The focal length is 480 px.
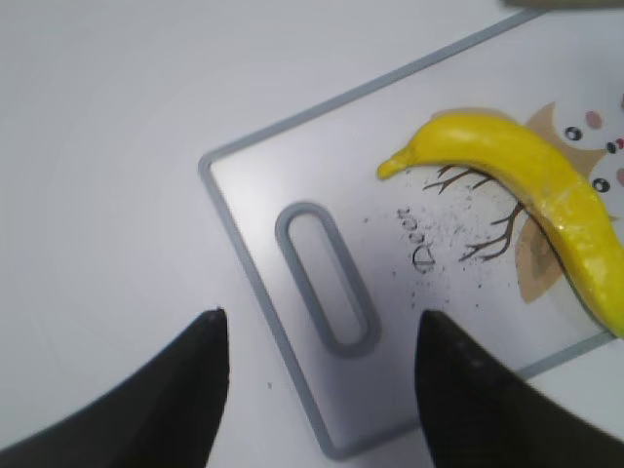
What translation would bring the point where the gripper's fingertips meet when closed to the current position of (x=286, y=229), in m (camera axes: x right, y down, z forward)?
(-0.021, -0.026, 0.192)

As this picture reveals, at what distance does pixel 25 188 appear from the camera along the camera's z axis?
0.316 m

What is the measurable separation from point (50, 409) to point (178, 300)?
10.6cm

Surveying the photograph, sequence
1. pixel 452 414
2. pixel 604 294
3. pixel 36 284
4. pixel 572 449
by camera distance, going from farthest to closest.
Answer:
pixel 36 284, pixel 604 294, pixel 452 414, pixel 572 449

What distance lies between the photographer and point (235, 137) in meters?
0.319

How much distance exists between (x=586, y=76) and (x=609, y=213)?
0.092 meters

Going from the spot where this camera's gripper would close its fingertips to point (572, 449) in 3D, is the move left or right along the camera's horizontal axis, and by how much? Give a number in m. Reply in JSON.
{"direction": "right", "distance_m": 0.032}

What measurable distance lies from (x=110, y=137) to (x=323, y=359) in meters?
0.201

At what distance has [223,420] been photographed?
31.1cm

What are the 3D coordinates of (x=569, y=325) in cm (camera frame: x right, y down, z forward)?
(16.5, 6.9, 31.3)

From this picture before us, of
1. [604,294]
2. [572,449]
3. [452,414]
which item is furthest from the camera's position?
[604,294]

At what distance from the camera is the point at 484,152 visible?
28.9 centimetres

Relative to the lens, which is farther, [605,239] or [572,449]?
[605,239]

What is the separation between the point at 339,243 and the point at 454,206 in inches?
3.12

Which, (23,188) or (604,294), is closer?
(604,294)

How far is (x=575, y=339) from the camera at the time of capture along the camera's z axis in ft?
1.028

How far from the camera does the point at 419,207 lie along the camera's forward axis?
1.029 feet

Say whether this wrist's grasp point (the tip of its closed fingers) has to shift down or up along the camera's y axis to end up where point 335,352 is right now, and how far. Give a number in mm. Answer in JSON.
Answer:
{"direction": "down", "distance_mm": 54}

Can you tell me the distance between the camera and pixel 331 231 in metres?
0.312

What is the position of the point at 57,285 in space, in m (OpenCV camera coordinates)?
(-0.167, 0.043, 0.313)

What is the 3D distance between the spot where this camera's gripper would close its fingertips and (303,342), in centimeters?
19.6

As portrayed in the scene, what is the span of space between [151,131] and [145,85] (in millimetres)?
31

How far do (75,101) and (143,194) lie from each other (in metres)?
0.076

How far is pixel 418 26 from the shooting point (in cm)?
32.6

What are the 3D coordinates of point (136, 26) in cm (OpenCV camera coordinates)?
(-12.0, -12.9, 32.3)

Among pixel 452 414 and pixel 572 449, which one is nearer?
pixel 572 449

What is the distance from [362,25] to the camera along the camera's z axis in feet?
1.069
